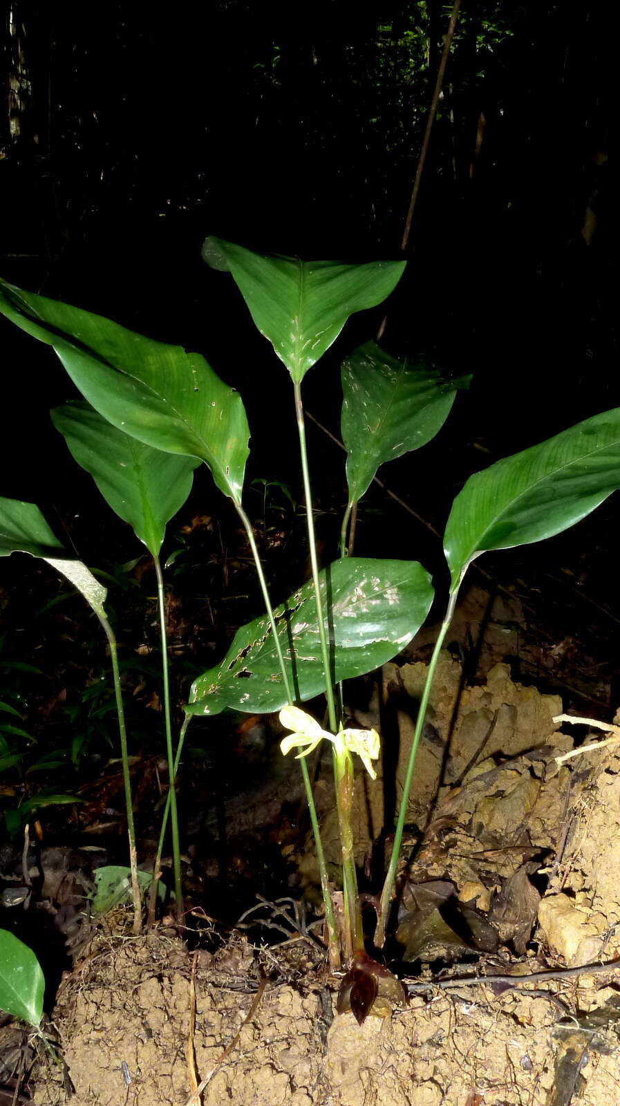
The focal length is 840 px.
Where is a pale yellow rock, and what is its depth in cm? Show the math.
Location: (569, 930)
Endpoints: (544, 898), (592, 960)
Size in the image = sqrt((592 - 544)^2 + (960 - 898)^2) = 78 px
Physical size ≈ 4.4 cm
Depth = focal length * physical size / size in the image = 840 * 4.4 / 78 = 47.4 cm
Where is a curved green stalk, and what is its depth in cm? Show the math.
Location: (339, 763)
Endpoints: (294, 383), (356, 949)
Size in the image = sqrt((356 - 294)^2 + (949 - 383)^2) = 569 px
Physical size ≈ 31.5 cm
Depth = focal length * physical size / size in the image = 840 * 31.5 / 569 = 46.5 cm
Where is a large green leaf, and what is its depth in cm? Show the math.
Location: (350, 628)
Endpoints: (186, 708), (429, 578)
Size in the image = sqrt((429 - 186)^2 + (708 - 578)^2) = 276 px
Physical size ≈ 16.6 cm
Depth = focal length * physical size / size in the image = 840 * 16.6 / 276 = 50.5 cm
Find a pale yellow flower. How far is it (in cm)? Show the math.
Location: (316, 735)
Endpoints: (280, 720), (378, 752)
Size in the image = sqrt((378 - 280)^2 + (752 - 720)^2) = 103 px
Physical size ≈ 5.4 cm
Depth = focal length * physical size / size in the image = 840 * 5.4 / 103 = 44.0 cm
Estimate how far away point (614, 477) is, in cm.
41.9
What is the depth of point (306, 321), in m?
0.477
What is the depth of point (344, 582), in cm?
51.4
